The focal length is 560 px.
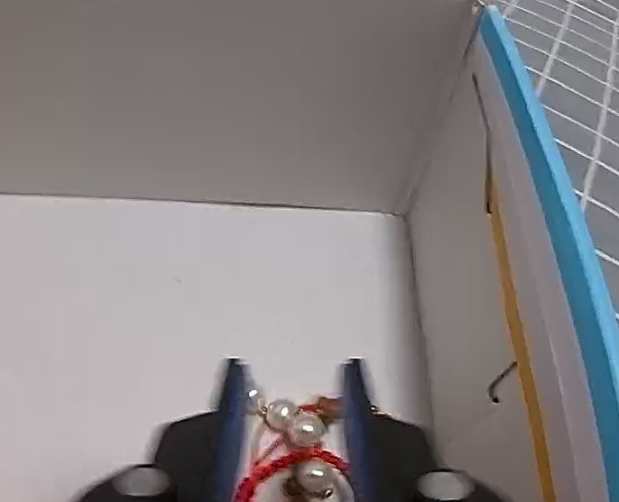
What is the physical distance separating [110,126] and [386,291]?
13.4cm

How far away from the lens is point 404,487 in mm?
78

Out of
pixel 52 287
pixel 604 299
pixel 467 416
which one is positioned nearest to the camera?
pixel 604 299

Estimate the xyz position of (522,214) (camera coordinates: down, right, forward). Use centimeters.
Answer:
(-0.9, 5.6, 13.7)

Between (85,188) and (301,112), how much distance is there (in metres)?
0.109

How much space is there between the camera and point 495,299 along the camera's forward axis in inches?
6.04

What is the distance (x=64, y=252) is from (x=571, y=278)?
20.3 cm

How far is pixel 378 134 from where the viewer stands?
8.55 inches

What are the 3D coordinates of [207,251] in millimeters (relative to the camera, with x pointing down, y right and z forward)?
(0, -44, 238)

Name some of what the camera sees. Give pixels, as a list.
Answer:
- red cord bracelet (268, 498)

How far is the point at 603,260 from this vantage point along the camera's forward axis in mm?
264

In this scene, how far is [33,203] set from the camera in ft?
0.792

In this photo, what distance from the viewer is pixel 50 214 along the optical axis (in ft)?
0.786

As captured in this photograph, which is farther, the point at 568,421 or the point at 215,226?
the point at 215,226

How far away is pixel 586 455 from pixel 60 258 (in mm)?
214

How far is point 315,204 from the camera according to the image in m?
0.254

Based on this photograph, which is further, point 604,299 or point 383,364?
point 383,364

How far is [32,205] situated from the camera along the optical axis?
0.241 metres
